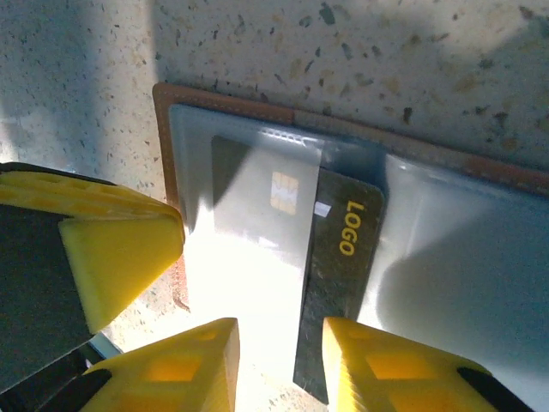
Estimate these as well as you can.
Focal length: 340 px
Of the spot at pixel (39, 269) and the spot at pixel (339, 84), the spot at pixel (39, 269) is higher.
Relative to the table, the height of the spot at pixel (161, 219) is 23 millimeters.
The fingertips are 24 millimeters off the table.
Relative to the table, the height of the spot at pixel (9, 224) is 61 millimeters.
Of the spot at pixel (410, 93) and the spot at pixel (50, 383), the spot at pixel (50, 383) is higher.
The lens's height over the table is 78 millimeters.
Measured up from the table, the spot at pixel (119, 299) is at 46 millimeters.
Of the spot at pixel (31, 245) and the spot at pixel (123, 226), the spot at pixel (31, 245) is higher.
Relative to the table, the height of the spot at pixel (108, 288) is 47 millimeters.
